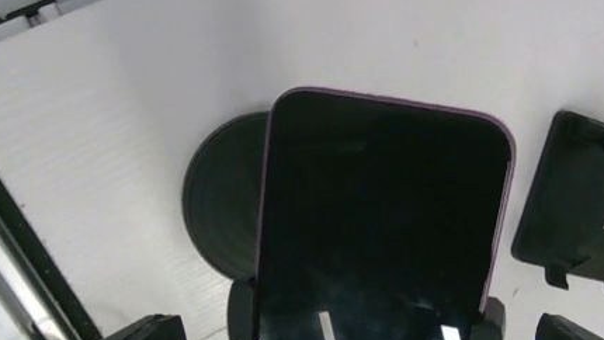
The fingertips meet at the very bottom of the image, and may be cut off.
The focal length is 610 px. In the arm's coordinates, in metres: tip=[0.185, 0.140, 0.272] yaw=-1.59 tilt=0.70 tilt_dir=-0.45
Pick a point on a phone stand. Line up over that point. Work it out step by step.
Phone stand: at (555, 224)
Spot straight below the gripper: (314, 280)
Error right in the image ≈ 0.240 m
Error up in the image ≈ -0.039 m (measured parallel to the ground, though from here the point appears above the landing spot)
Image right, in the arm's axes = (cos(yaw), sin(yaw)) = (cos(-1.59), sin(-1.59)) = (-0.019, -1.000)
Image up, in the arm's axes = (-sin(yaw), cos(yaw)) = (1.000, -0.019)
Move = error right × image right + error up × image up = 0.240 × (-0.019, -1.000) + (-0.039) × (1.000, -0.019) = (-0.044, -0.239) m
Target = tip + move = (0.185, 0.140) + (-0.044, -0.239) = (0.141, -0.099) m
Distance to move = √((-0.044)² + (-0.239)²) = 0.243 m
Lined up to begin with (within 0.02 m)? 0.243 ≥ 0.02, so no
